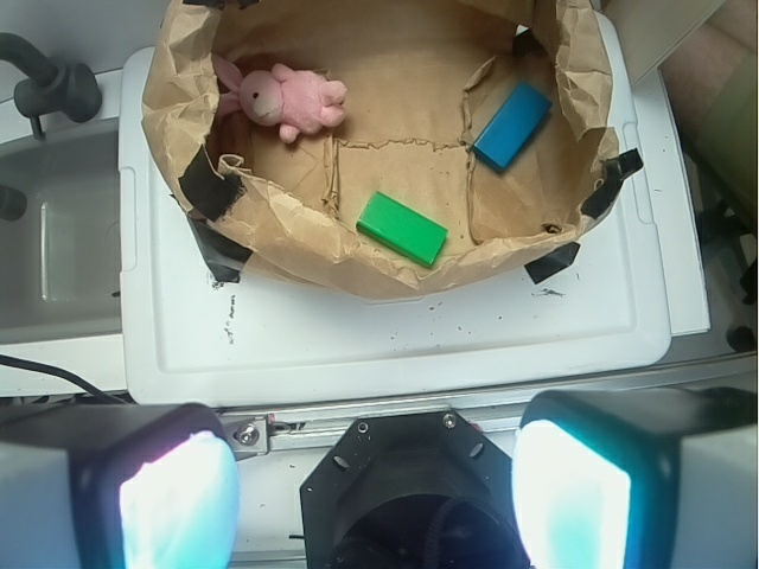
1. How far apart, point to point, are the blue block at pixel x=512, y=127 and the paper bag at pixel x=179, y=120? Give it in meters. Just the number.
0.224
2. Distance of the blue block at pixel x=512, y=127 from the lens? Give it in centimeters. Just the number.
28.0
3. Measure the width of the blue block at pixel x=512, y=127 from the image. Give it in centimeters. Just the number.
2.9
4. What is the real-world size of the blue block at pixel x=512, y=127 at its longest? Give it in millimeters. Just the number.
66
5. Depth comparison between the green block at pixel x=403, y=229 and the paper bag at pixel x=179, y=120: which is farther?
green block
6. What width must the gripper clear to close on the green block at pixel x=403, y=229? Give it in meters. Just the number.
0.033
